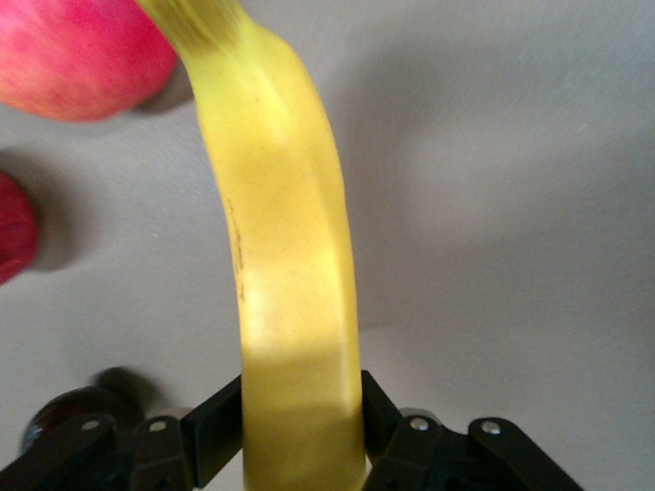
Question: How do the surface at (387, 197) and the close banana at (291, 286) compare, which is closer to the camera? Return JSON.
Answer: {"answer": "close banana at (291, 286)"}

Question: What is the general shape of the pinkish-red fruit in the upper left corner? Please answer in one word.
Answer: Round

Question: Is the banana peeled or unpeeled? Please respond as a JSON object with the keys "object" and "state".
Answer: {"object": "banana", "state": "unpeeled"}

Question: Determine the distance from the close banana at (291, 286) to the surface at (387, 197). Report lengths in cm. A rough figure will do. Return JSON.
Answer: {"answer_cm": 10}

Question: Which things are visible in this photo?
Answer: The photo shows a banana, a pinkish-red fruit, a red object at the left edge, a dark glossy object, and black gripper jaws over a grey surface.

Question: Please tell me the depth of the surface at (102, 273) as seen from the camera. Report lengths in cm. A rough figure will do. Return JSON.
Answer: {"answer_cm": 22}

